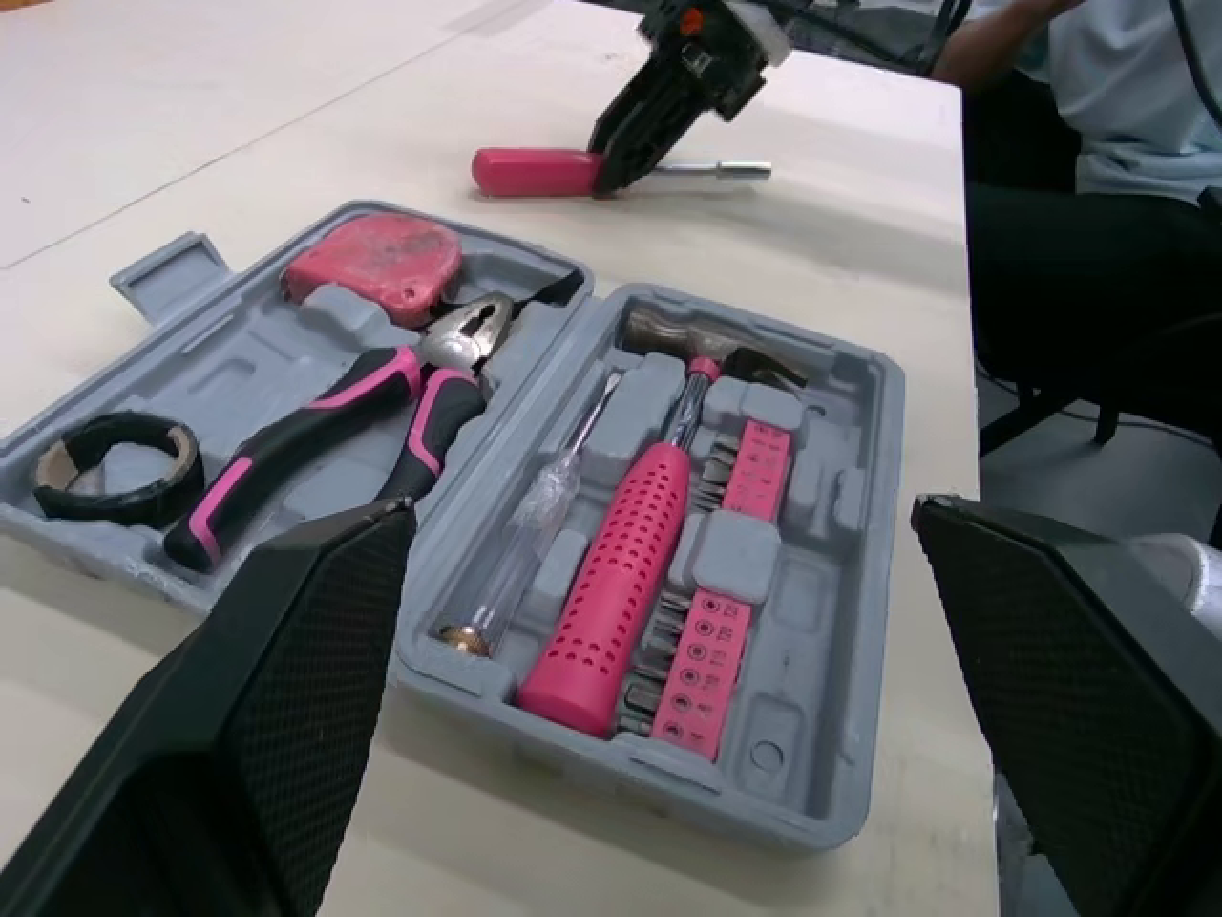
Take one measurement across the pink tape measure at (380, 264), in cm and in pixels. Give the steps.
Physical size ≈ 5.9 cm
Edge pixels: (309, 248), (453, 281)
Apparent size = √((453 - 309)² + (281 - 248)²) = 148 px
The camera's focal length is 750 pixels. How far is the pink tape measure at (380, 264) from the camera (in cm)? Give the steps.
Depth = focal length × physical size / apparent size = 750 × 5.9 / 148 = 29.9 cm
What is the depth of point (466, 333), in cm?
28.0
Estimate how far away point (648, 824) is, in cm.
17.8
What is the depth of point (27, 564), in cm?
20.8
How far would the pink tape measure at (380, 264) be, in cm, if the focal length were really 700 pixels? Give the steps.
Depth = focal length × physical size / apparent size = 700 × 5.9 / 148 = 27.9 cm
